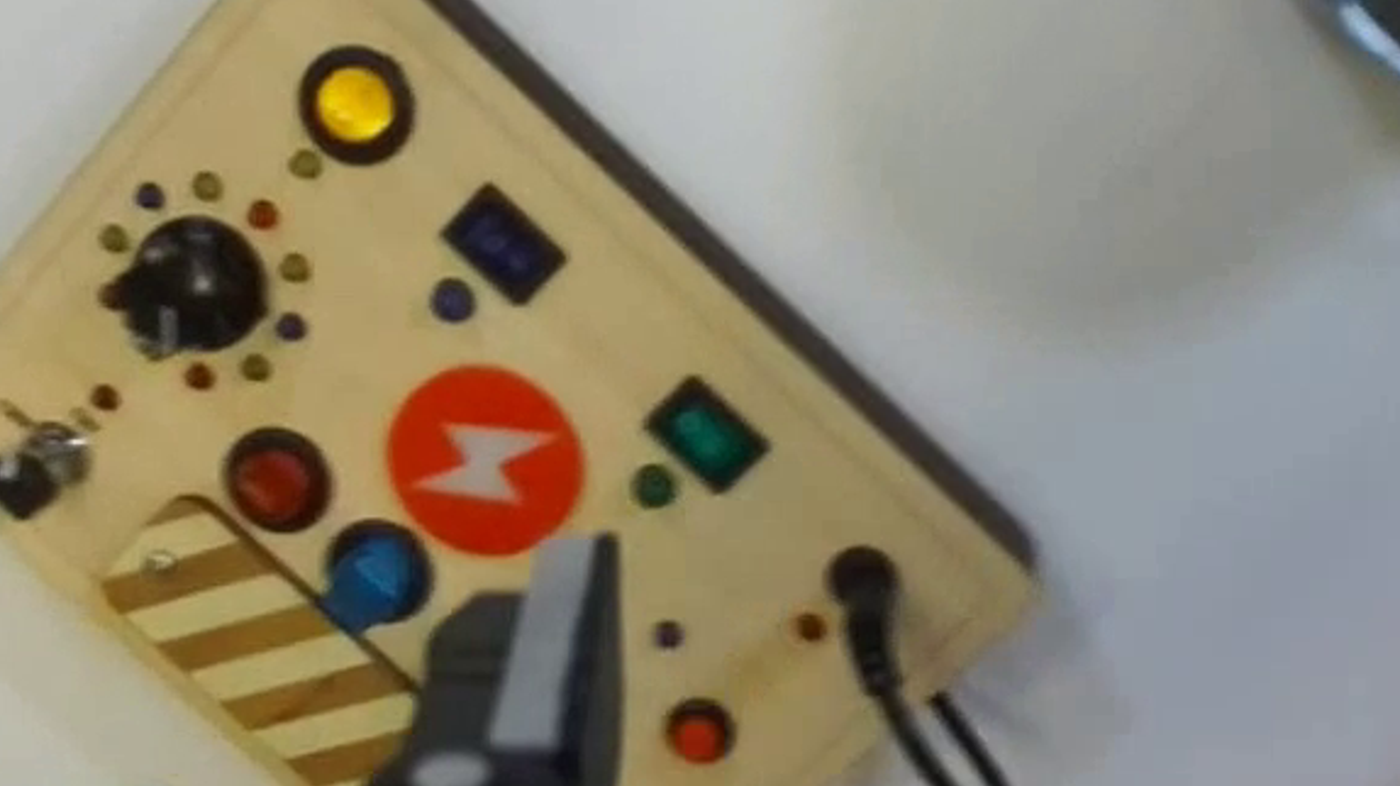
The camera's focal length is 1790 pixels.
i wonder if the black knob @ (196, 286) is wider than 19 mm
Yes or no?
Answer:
Yes
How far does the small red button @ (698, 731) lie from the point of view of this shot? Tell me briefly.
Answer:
From the viewpoint of this photo, the small red button @ (698, 731) is 364 mm away.
